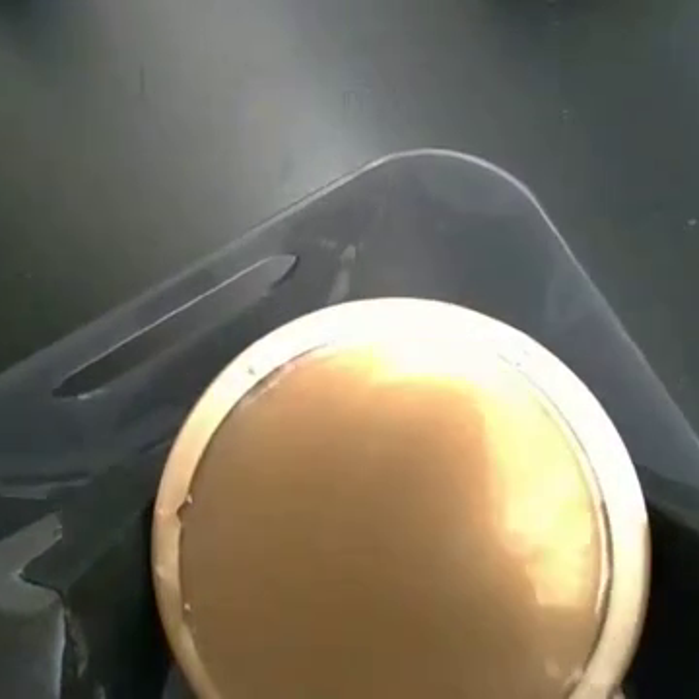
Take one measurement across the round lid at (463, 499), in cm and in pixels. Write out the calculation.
True size ≈ 5.7 cm
Endpoints: (158, 499), (639, 499)
Size in pixels = 639 − 158 = 481 px
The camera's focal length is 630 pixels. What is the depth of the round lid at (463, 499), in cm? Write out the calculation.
Distance from the camera = focal length × true size / size in pixels = 630 × 5.7 / 481 = 7.5 cm
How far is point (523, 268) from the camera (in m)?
0.20
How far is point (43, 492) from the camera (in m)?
0.19
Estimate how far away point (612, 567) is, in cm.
7.2
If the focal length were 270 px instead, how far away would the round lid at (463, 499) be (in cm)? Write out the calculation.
Distance from the camera = focal length × true size / size in pixels = 270 × 5.7 / 481 = 3.2 cm
